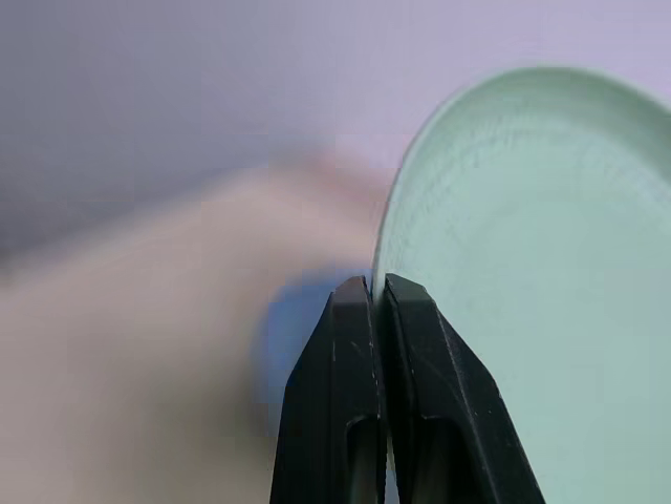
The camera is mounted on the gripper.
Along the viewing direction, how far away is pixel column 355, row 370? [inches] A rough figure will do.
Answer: Roughly 3 in.
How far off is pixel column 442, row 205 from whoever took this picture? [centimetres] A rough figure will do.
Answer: Roughly 13 cm.
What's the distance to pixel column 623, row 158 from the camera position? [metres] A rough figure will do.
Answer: Roughly 0.16 m.
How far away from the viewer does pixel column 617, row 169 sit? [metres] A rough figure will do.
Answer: Roughly 0.16 m.
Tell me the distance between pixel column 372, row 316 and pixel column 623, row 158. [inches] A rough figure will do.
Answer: Roughly 6 in.
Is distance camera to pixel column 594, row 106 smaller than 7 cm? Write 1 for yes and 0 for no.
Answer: 0
